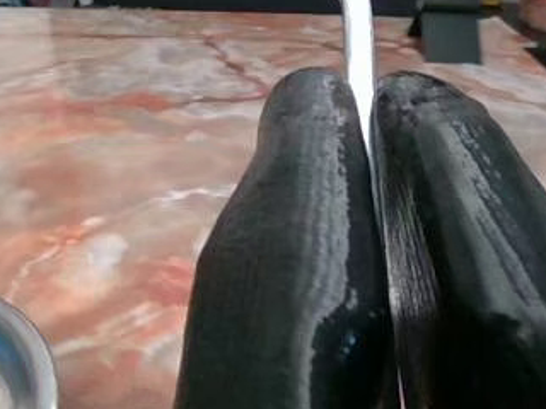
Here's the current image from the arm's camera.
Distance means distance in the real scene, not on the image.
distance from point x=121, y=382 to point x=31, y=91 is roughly 40 centimetres
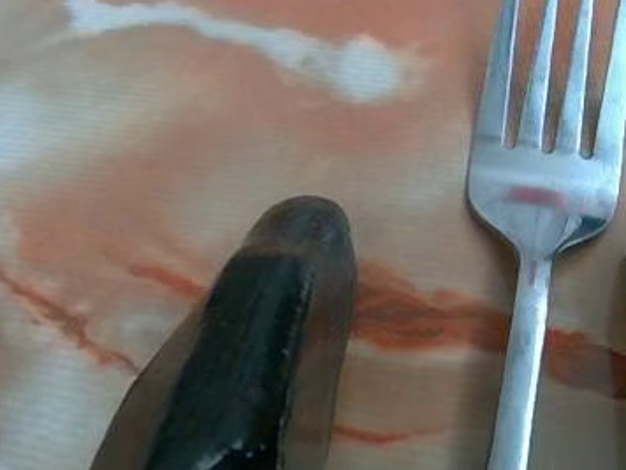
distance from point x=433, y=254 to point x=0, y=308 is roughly 7 centimetres
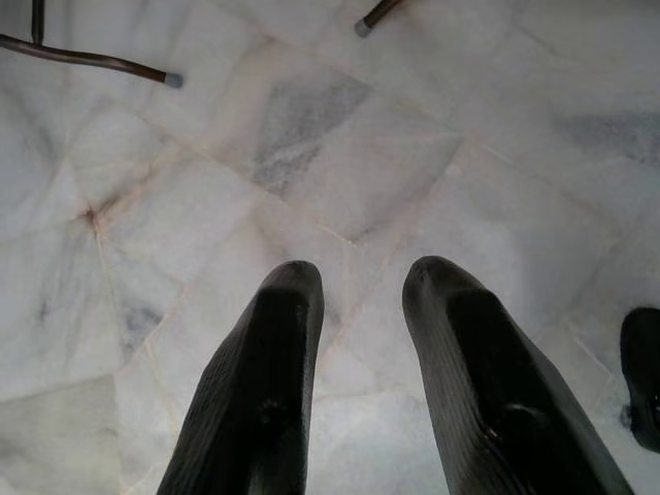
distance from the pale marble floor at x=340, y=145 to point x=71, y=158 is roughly 58 centimetres
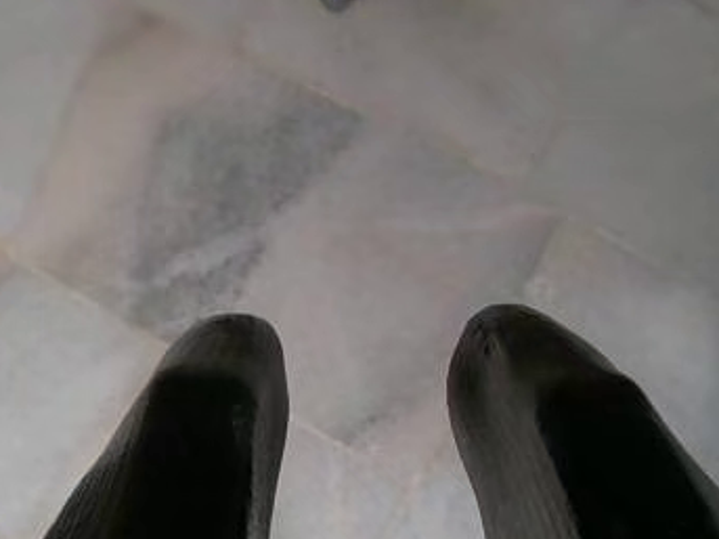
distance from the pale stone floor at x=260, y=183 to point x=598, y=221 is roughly 28 centimetres
